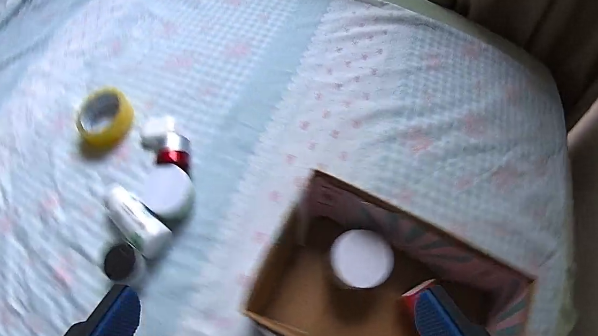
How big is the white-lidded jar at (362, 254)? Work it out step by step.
Actual span ≈ 6.6 cm
Edges: (362, 229), (362, 288)
Span in pixels = 288 − 229 = 59 px
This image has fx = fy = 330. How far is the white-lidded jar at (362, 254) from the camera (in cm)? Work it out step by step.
Distance = focal length × actual span ÷ span in pixels = 330 × 6.6 ÷ 59 = 36.9 cm
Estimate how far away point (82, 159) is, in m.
0.473
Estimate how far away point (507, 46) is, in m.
0.558
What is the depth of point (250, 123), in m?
0.485
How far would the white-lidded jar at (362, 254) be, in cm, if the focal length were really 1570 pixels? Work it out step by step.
Distance = focal length × actual span ÷ span in pixels = 1570 × 6.6 ÷ 59 = 175.6 cm
